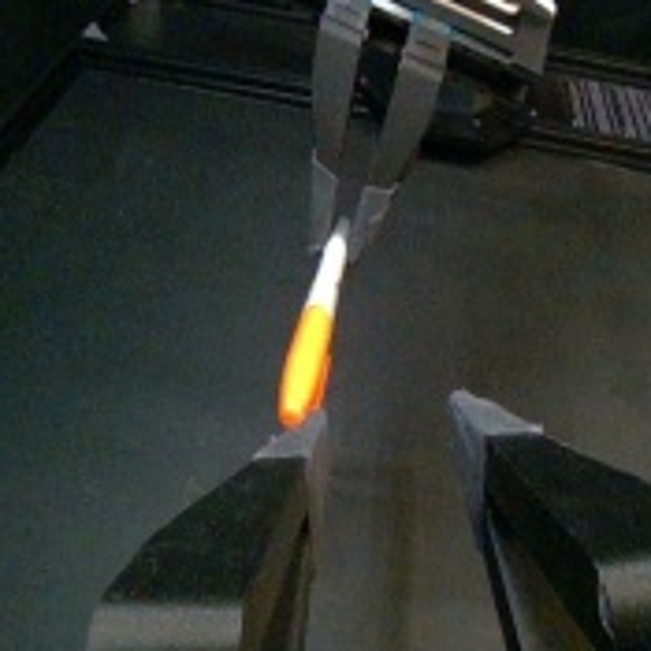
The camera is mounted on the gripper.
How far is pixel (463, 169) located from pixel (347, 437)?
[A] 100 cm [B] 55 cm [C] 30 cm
[C] 30 cm
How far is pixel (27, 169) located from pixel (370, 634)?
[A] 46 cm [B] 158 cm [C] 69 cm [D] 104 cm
[A] 46 cm
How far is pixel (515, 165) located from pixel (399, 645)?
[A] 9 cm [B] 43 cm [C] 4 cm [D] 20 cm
[B] 43 cm
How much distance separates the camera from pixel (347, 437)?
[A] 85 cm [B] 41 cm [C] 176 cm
[B] 41 cm
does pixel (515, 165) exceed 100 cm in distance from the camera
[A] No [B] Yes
[A] No
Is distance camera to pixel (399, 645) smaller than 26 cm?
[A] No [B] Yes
[A] No
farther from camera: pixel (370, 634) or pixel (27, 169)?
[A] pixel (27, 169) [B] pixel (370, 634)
[A] pixel (27, 169)
